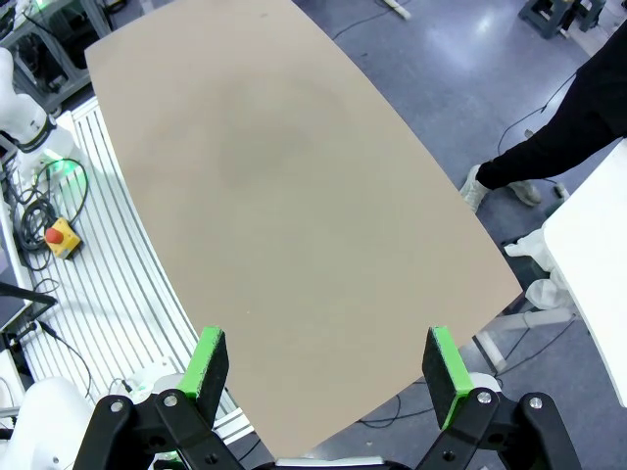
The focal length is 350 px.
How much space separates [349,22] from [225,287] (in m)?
2.075

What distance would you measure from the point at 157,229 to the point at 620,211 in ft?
3.905

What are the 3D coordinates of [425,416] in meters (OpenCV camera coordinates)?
(0.500, 0.788, 1.424)

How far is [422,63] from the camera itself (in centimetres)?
192.4

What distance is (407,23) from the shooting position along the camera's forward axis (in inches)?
79.84

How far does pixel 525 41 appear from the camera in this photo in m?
2.100

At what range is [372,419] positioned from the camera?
1417 mm

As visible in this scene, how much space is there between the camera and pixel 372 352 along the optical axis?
0.623 metres

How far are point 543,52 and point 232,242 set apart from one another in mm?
2841

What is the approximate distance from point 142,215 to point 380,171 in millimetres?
501

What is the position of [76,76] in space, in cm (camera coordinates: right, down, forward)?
(-141.9, -98.9, 160.9)

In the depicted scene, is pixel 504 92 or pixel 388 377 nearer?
pixel 388 377

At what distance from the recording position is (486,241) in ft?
2.261

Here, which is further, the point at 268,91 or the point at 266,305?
the point at 268,91

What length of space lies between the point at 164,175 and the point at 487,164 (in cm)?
141.8

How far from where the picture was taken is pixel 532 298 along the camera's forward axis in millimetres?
1174

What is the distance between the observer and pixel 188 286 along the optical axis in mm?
640

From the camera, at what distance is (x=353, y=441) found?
4.554ft

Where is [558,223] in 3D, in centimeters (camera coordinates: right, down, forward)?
(58.6, -4.6, 71.3)

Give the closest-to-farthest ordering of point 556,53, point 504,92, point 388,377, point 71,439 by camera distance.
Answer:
point 71,439, point 388,377, point 504,92, point 556,53

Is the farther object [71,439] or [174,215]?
[174,215]

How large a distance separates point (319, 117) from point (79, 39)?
2.076m

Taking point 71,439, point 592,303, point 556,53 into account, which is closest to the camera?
point 71,439
